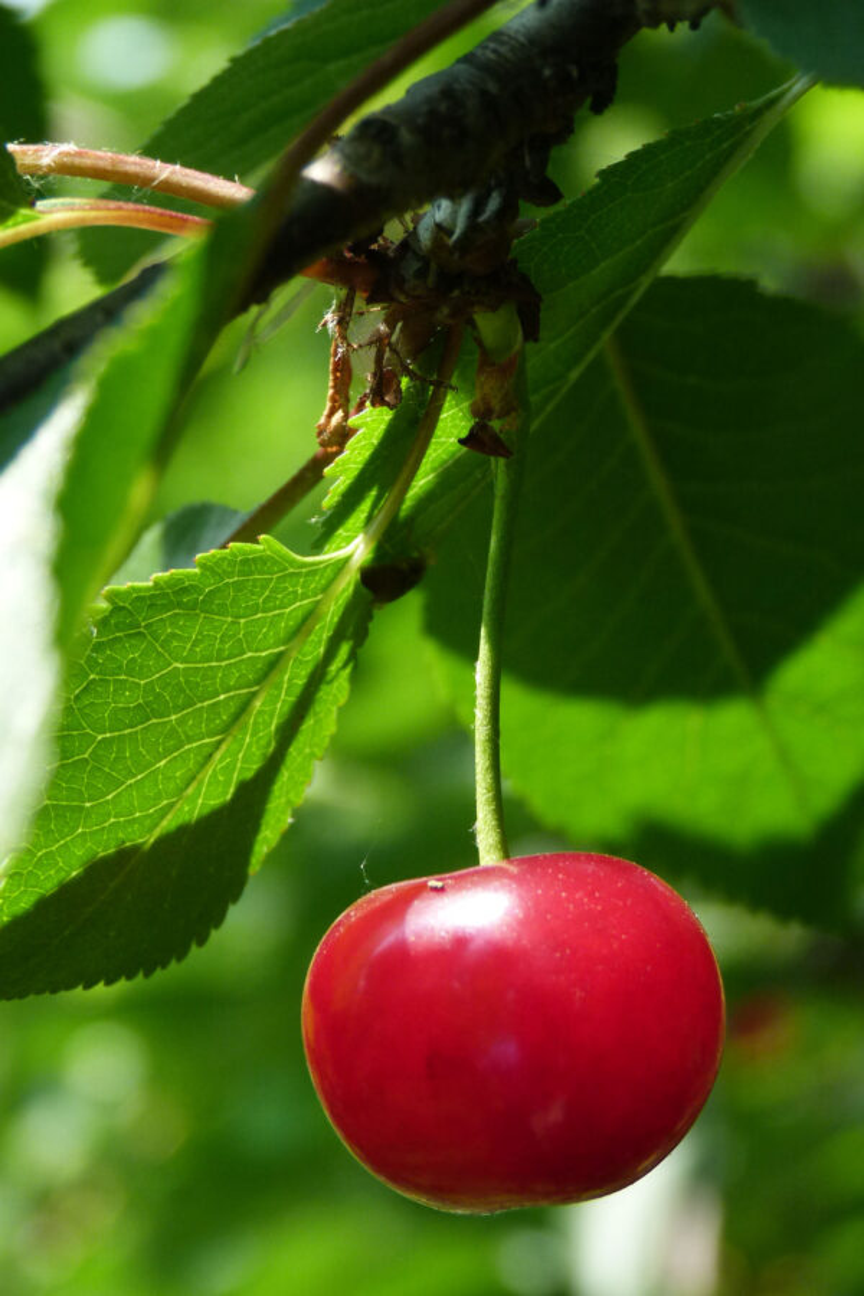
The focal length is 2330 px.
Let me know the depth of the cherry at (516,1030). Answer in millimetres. About 108 mm.
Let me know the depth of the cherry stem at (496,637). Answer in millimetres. About 122 mm.
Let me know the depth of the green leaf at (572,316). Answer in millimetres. About 128 mm.
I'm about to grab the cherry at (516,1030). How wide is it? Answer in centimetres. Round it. Maybe 2 cm.
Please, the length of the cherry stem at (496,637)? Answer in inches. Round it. 1 in or so.
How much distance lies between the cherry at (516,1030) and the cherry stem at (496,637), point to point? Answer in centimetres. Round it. Roughly 2 cm.
